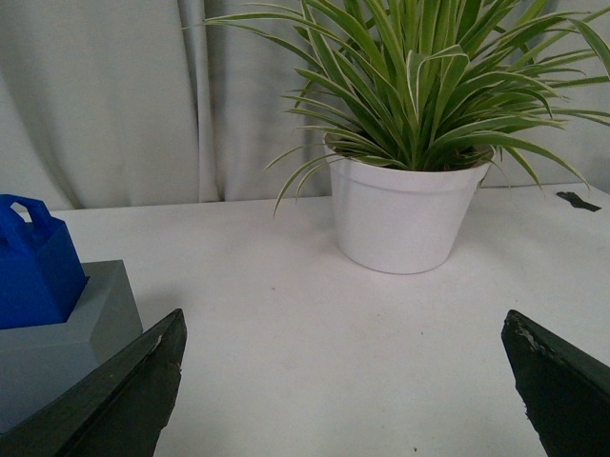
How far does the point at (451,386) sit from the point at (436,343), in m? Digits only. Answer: 0.047
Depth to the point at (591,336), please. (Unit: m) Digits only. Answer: 0.351
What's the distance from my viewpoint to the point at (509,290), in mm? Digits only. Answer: 410
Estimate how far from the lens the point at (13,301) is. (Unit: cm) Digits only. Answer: 23.6
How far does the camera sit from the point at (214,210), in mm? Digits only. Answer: 569
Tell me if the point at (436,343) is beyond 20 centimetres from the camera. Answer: Yes
